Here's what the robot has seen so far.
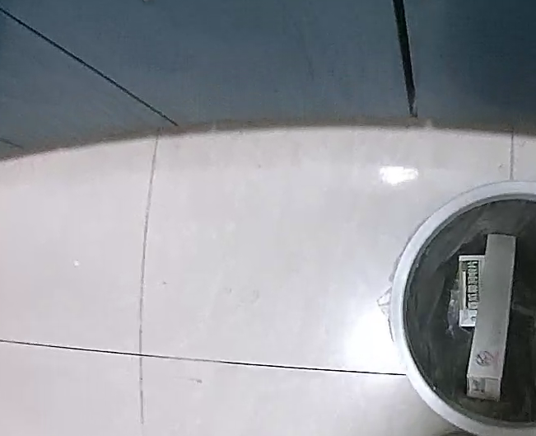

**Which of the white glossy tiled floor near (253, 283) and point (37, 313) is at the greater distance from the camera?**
Point (37, 313) is further away.

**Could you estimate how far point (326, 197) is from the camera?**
Its depth is about 78.6 cm.

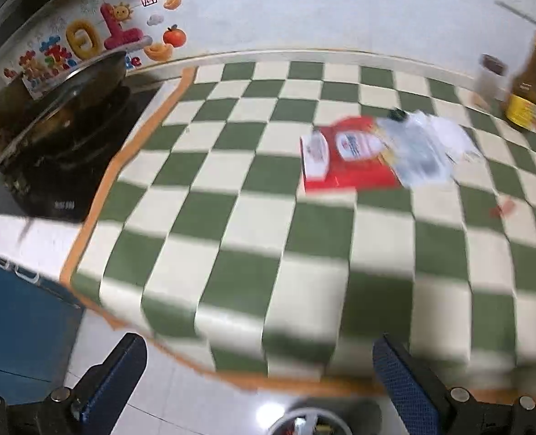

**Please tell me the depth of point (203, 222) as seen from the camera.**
36.3 cm or so.

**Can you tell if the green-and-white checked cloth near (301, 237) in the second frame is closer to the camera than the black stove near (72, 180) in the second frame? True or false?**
True

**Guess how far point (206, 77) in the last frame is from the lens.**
63.2 cm or so.

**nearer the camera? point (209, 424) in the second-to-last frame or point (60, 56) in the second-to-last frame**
Going with point (60, 56) in the second-to-last frame.

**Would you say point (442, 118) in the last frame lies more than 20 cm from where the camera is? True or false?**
True

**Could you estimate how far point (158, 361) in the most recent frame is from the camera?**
Looks like 99.3 cm.

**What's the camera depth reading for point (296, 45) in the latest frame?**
Maybe 57.1 cm.

